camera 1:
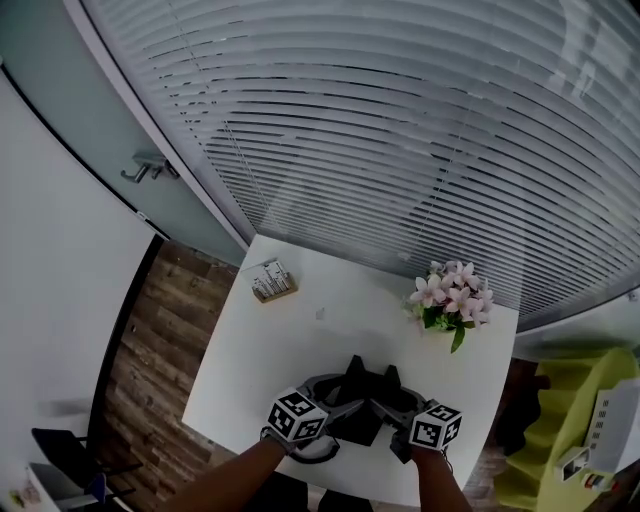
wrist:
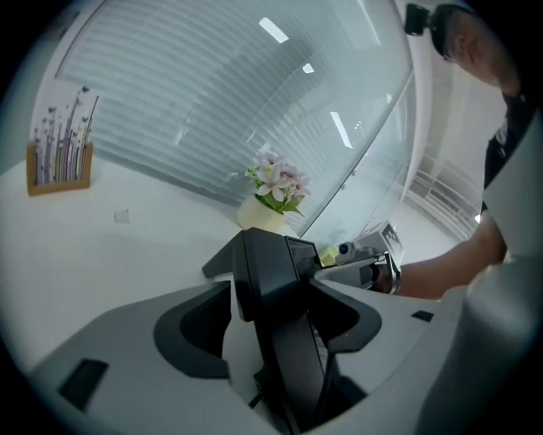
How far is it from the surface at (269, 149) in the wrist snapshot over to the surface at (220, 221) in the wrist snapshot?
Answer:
It comes to 254 mm.
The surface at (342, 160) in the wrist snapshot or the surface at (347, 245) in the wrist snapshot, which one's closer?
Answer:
The surface at (347, 245) in the wrist snapshot, by the look of it.
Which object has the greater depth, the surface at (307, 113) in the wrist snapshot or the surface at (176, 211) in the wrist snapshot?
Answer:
The surface at (307, 113) in the wrist snapshot.
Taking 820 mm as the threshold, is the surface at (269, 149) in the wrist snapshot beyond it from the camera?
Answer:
Nope
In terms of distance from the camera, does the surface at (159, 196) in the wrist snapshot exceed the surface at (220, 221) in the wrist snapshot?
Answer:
Nope
